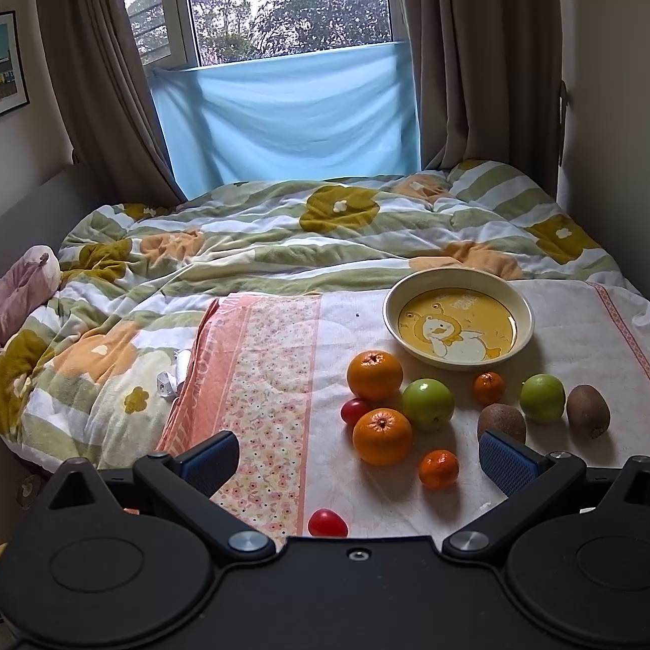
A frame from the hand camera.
Where, left or right, would the green apple at (427, 402) be in a left-right mirrored copy of the picture? Left.
If rows were numbered upward starting from the bottom edge, which of the cherry tomato at (324, 524) or the green apple at (427, 402) would be in a lower-numbered row? The cherry tomato.
Which way, right or left in the camera's view, would the cherry tomato at (324, 524) move if kicked on the side turned toward the green apple at (427, 402)? Left.
